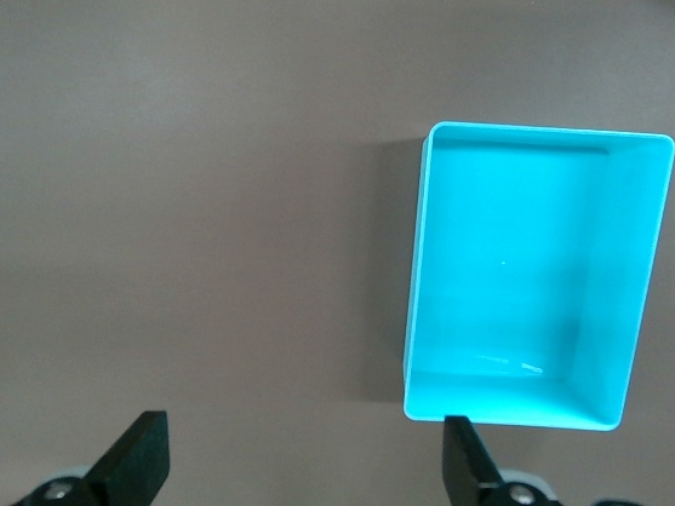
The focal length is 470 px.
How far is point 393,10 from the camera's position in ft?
1.72

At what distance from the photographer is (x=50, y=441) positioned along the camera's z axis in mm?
649

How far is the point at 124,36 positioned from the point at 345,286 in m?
0.39

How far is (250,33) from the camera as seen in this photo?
0.53 m

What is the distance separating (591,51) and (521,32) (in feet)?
0.28

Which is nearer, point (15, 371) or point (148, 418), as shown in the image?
point (148, 418)

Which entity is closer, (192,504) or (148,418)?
(148,418)

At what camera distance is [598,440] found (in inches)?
24.77

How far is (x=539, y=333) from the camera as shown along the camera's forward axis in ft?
1.97

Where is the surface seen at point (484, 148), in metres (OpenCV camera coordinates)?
(0.173, -0.124, 0.550)

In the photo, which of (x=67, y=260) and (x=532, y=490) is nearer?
(x=532, y=490)

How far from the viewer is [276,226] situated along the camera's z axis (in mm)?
579

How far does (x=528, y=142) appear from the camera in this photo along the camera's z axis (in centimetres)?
53.4

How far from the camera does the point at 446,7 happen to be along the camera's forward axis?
20.55 inches

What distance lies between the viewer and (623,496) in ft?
2.12

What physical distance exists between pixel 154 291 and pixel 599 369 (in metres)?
0.56

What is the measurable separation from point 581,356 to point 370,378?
270mm

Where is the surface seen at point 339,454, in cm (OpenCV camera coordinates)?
(0.3, 27.7, 64.3)

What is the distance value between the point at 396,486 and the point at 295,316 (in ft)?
0.93

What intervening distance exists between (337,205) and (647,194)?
0.34 metres

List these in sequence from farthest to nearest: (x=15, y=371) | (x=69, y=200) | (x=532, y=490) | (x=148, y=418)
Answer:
(x=15, y=371), (x=69, y=200), (x=148, y=418), (x=532, y=490)

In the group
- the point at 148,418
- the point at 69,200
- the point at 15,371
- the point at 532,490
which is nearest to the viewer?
the point at 532,490

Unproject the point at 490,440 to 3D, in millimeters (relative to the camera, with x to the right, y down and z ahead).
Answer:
(208, 255, 633)
